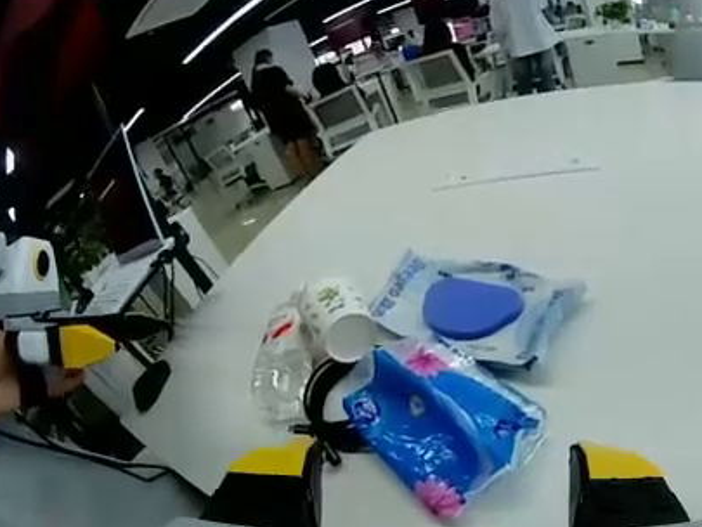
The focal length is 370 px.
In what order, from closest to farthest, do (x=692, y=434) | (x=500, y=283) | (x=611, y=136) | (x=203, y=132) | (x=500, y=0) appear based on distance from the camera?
1. (x=692, y=434)
2. (x=500, y=283)
3. (x=611, y=136)
4. (x=500, y=0)
5. (x=203, y=132)

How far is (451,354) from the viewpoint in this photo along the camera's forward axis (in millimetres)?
294

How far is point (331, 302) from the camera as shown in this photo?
0.349 meters

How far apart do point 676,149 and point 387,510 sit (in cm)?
64.8

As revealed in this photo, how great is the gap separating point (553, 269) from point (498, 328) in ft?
0.329

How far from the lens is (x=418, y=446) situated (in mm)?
238

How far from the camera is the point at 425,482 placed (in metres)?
0.214

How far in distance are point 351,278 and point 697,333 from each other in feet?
1.393

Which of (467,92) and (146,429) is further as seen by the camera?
(467,92)

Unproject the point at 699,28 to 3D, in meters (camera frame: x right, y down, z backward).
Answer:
(1.754, -1.404, -0.977)

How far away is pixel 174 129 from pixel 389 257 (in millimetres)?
5772

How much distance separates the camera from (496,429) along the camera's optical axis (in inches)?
8.44

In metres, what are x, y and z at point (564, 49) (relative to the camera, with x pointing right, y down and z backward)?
(1.599, -1.822, -2.240)

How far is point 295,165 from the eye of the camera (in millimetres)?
3920

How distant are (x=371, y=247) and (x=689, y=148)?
1.844ft

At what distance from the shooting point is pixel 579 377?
0.232 meters

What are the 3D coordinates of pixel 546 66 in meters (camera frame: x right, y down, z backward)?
(1.389, -1.563, -2.214)

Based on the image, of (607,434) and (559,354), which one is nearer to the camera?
(607,434)

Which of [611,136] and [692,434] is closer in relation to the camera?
[692,434]

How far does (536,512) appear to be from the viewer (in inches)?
6.79

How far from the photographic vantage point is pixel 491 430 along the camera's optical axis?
0.213 meters

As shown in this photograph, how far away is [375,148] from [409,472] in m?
0.969

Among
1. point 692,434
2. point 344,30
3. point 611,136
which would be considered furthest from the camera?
point 344,30
